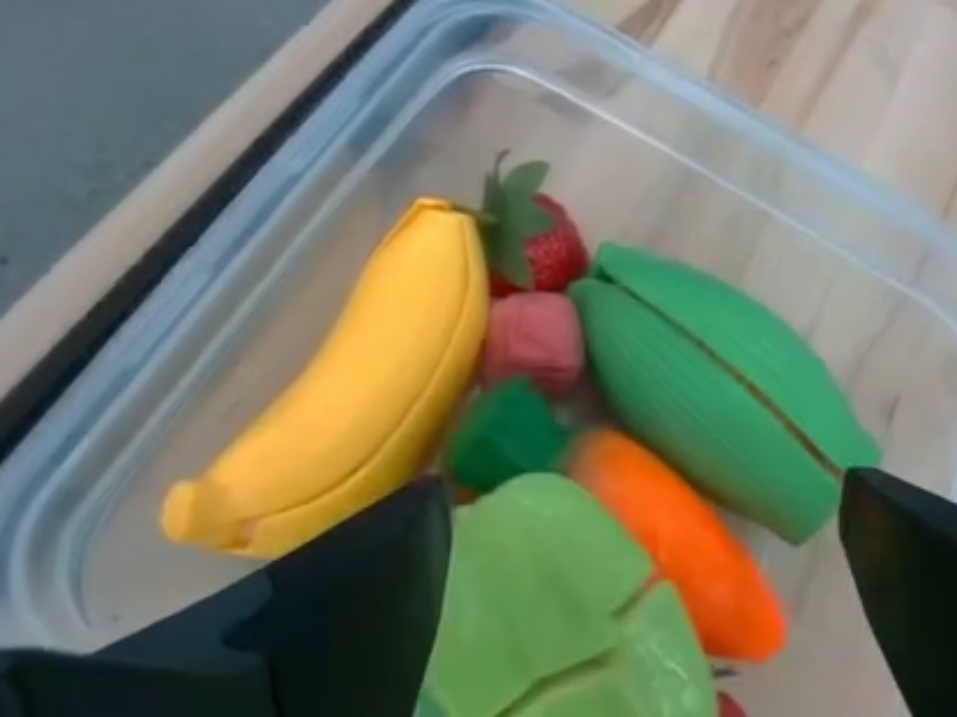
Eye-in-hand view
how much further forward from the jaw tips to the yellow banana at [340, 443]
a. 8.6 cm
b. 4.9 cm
b.
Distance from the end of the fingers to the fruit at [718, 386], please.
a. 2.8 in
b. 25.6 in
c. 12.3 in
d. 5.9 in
a.
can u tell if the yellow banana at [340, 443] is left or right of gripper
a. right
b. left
b.
